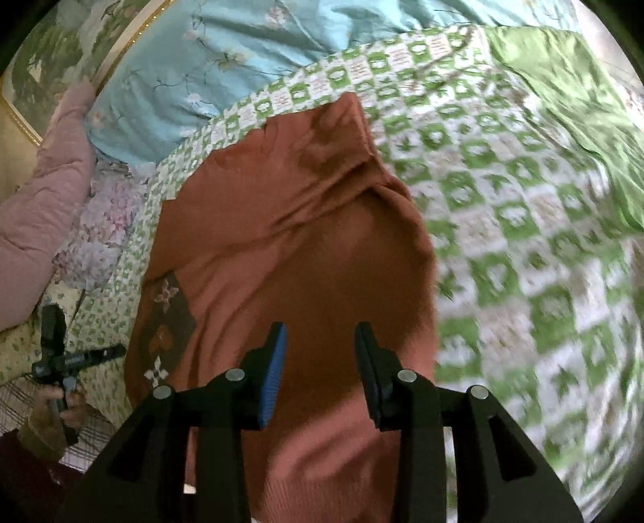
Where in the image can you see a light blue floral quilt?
[221, 60]

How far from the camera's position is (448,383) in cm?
13.5

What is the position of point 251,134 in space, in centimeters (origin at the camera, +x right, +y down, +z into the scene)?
(-12.5, -24.0, 39.9)

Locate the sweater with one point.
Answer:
[302,241]

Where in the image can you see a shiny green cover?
(564, 101)

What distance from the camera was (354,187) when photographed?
0.258m

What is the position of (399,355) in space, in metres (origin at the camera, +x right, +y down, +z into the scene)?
(0.047, 0.053, 0.134)

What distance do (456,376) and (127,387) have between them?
1.569 feet

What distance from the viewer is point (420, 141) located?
254 mm

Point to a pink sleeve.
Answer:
(44, 193)

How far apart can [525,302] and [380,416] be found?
0.146 m

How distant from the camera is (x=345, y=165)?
0.277 meters

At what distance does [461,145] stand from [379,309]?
8.21 inches

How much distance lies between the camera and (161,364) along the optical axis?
0.924 feet

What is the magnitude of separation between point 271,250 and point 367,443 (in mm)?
229

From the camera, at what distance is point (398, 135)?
0.900 feet

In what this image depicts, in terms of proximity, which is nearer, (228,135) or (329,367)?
(329,367)

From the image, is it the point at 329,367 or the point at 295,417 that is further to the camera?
the point at 329,367

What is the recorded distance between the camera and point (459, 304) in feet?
0.521

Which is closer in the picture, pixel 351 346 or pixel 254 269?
pixel 351 346

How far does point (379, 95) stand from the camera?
31.7 centimetres
